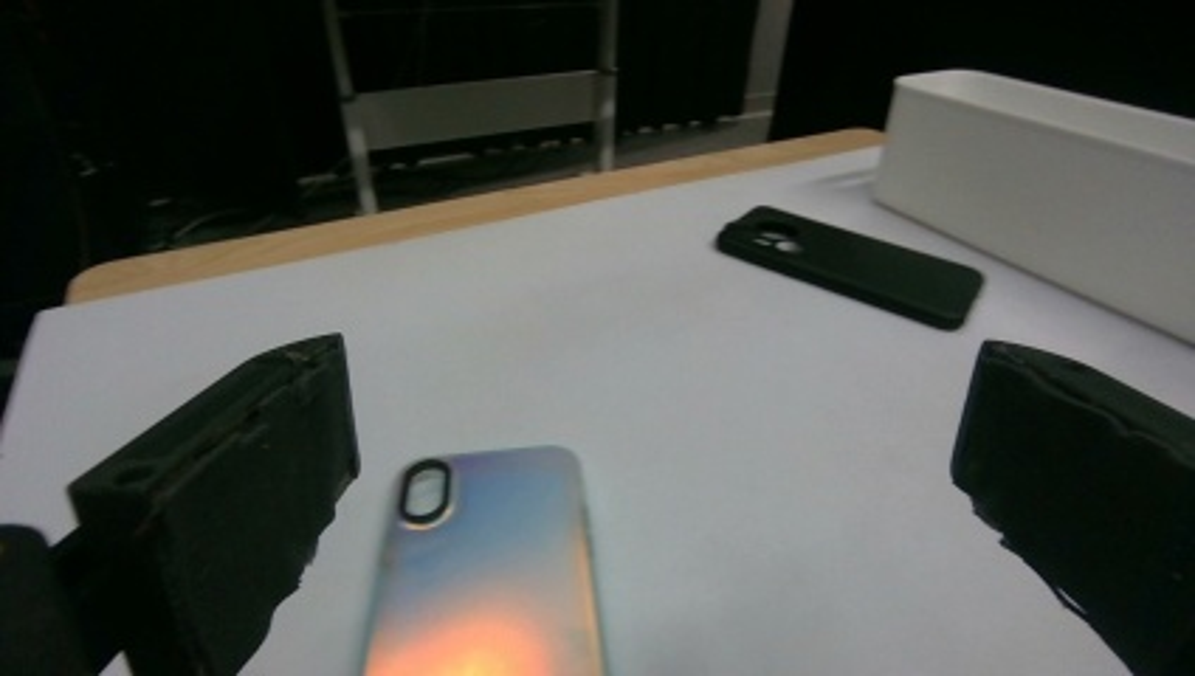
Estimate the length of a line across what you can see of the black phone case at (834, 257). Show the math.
Real size ≈ 15.8 cm
Endpoints: (731, 223), (971, 303)
Size in pixels = √((971 - 731)² + (303 - 223)²) = 253 px
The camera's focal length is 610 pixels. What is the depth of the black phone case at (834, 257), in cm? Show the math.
Distance from the camera = focal length · real size / size in pixels = 610 · 15.8 / 253 = 38.1 cm
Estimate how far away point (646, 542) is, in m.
0.23
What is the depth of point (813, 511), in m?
0.24
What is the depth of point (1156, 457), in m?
0.06
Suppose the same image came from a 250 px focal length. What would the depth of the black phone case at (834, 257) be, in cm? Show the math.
Distance from the camera = focal length · real size / size in pixels = 250 · 15.8 / 253 = 15.6 cm
